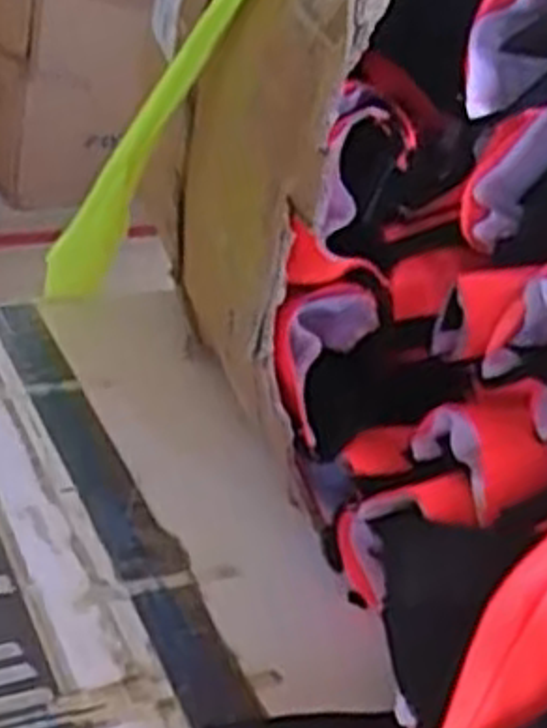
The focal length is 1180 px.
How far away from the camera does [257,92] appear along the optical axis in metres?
0.675

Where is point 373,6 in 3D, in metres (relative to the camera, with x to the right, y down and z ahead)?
(0.045, -0.162, 0.537)

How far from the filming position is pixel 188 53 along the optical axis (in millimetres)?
704

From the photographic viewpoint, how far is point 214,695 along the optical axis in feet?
2.034

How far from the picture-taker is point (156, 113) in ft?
2.458

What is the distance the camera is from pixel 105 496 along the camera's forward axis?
0.734 metres

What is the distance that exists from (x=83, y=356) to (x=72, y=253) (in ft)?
0.251

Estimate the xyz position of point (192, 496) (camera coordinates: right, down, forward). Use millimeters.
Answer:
(-52, 84, 744)

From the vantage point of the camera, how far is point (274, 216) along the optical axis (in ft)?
2.008

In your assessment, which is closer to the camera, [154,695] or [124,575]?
[154,695]

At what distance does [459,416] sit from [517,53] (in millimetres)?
191

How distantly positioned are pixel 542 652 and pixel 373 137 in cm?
26.4

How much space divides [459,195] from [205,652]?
0.973 ft

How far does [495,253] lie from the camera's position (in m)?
0.680

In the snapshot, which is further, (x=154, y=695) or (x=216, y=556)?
(x=216, y=556)

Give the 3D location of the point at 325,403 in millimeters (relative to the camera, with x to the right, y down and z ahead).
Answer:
(31, 24, 728)

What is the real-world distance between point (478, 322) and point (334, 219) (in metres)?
0.114

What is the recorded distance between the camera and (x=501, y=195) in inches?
26.45

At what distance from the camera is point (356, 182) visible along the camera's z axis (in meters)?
0.618

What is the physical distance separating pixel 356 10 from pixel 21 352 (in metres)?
0.415
